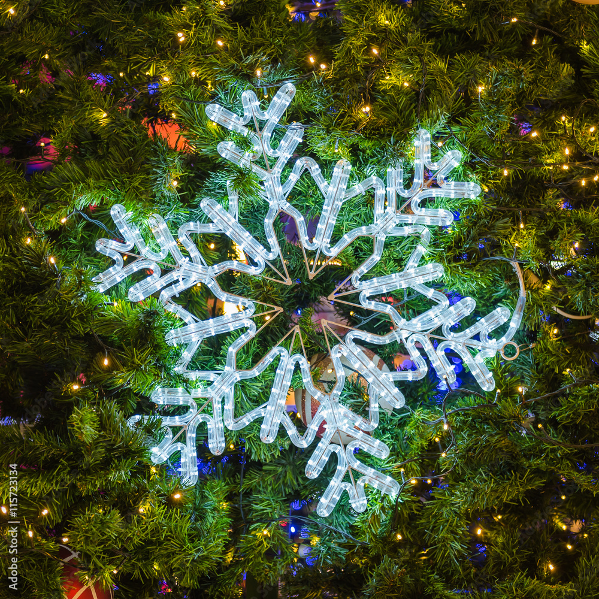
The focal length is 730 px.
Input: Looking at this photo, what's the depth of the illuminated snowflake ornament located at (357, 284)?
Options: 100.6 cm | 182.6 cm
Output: 100.6 cm
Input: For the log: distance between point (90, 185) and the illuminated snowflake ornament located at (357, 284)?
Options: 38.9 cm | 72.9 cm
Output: 38.9 cm
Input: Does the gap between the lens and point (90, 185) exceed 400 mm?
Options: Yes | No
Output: Yes
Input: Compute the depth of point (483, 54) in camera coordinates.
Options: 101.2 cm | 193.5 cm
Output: 101.2 cm
